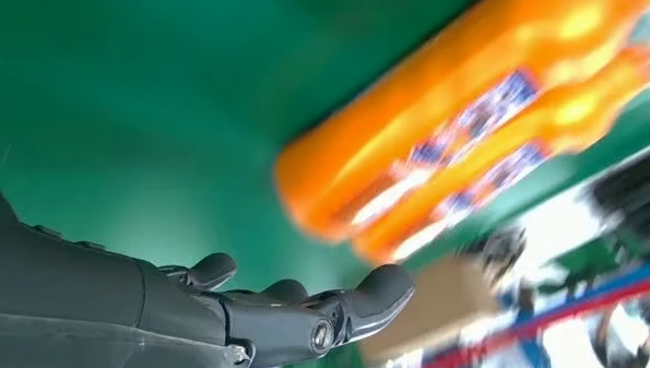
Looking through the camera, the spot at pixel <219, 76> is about 28.0 centimeters away.
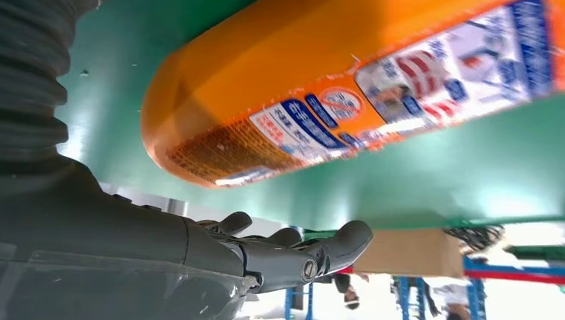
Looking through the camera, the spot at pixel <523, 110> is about 23.3 centimeters away.
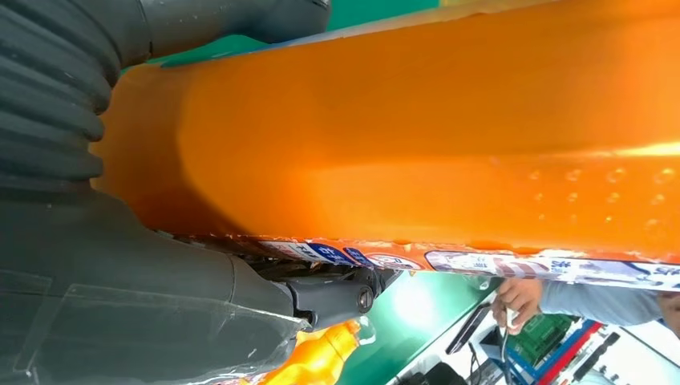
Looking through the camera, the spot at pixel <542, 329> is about 245.7 centimeters away.
